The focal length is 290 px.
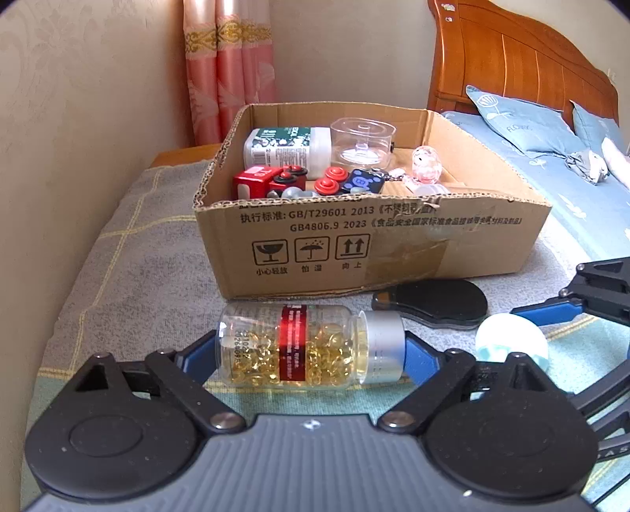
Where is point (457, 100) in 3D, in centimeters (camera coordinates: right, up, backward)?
(63.3, 71.7, -101.8)

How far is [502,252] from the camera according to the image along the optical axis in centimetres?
19.5

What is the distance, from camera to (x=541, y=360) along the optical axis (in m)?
0.137

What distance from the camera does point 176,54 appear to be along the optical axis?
1.524 feet

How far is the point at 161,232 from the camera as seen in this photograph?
0.806 feet

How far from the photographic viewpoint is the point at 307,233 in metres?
0.163

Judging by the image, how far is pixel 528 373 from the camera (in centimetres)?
7.3

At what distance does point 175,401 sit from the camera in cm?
6.8

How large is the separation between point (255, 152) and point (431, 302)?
0.200m

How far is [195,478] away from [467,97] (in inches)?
56.16

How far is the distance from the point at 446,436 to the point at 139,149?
0.484 metres

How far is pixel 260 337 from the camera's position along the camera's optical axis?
132 millimetres

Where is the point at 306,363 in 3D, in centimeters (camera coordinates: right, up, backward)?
(-0.2, -4.5, -13.1)

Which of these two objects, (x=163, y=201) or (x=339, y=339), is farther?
(x=163, y=201)

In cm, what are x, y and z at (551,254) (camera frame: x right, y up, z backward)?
(26.5, 1.2, -24.4)

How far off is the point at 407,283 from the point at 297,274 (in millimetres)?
78

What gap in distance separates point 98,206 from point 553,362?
46.5 cm

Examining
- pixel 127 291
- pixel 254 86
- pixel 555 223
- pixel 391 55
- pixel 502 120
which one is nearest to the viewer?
pixel 127 291

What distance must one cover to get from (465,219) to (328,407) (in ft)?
0.461

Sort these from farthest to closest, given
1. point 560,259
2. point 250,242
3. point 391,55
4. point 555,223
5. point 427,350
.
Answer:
point 391,55
point 555,223
point 560,259
point 250,242
point 427,350

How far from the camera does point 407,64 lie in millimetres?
1059

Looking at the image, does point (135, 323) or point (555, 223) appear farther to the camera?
point (555, 223)
